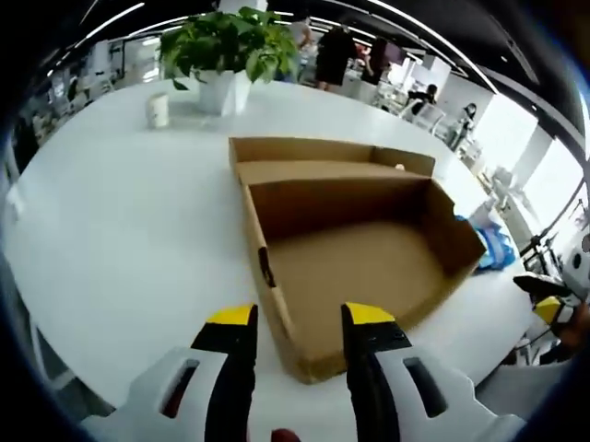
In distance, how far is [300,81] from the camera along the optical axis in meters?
2.498

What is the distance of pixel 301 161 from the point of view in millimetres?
314

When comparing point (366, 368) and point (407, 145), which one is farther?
point (407, 145)

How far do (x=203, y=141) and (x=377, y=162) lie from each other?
0.361 meters

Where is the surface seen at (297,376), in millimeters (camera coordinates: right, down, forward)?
(-4, 148, 141)

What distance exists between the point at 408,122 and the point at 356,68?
214.7cm

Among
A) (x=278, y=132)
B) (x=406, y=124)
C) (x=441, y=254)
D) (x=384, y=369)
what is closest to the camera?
(x=384, y=369)

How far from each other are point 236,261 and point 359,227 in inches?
6.84

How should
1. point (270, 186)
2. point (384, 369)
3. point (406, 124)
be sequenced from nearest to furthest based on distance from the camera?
point (384, 369) → point (270, 186) → point (406, 124)

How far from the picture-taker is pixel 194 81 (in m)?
0.676

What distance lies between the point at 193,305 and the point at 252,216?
0.117 meters

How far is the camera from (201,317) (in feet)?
0.510

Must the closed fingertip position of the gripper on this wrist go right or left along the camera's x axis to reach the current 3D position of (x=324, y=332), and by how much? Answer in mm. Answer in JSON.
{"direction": "right", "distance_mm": 24}

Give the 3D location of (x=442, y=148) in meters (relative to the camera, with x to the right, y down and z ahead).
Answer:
(0.754, -0.384, 0.801)

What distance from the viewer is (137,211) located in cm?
20.5

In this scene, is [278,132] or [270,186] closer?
[270,186]

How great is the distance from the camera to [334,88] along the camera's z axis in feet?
7.593

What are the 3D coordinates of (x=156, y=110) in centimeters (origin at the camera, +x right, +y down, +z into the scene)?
(-34.3, -25.9, 30.7)

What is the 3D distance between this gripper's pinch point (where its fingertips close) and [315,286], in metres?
0.083

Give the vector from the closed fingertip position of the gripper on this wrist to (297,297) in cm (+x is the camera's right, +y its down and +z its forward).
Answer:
(-0.2, 3.0, 6.6)

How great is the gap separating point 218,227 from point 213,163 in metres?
0.138

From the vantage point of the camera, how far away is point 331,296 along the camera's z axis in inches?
7.81

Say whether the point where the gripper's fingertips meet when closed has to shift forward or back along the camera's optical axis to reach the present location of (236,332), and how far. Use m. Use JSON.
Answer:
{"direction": "back", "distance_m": 0.048}

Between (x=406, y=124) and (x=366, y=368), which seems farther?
(x=406, y=124)

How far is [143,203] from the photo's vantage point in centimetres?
21.6

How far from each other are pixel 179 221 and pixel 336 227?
0.690 ft

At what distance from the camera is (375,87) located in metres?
2.222
